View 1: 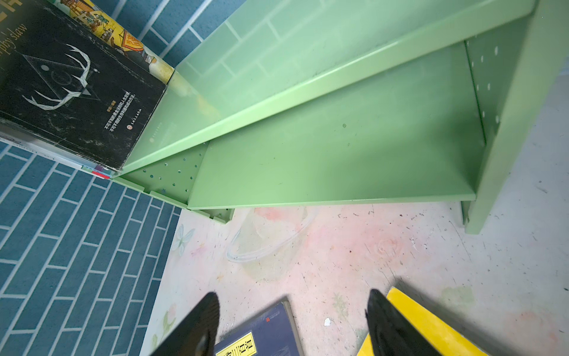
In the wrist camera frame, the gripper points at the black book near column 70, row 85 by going up.
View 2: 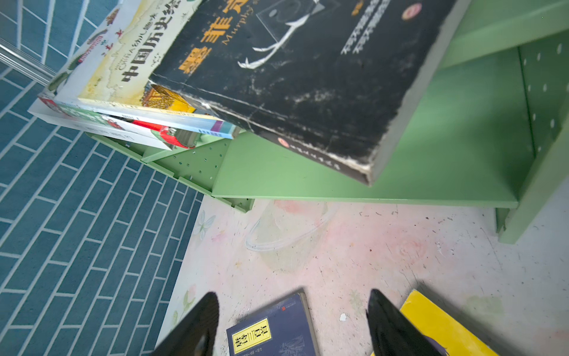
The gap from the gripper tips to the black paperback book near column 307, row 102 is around 8.6 cm.
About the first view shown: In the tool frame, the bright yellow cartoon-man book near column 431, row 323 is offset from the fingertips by 16.7 cm right, 15.0 cm down and 7.5 cm forward.
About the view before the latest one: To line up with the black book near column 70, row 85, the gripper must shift left.
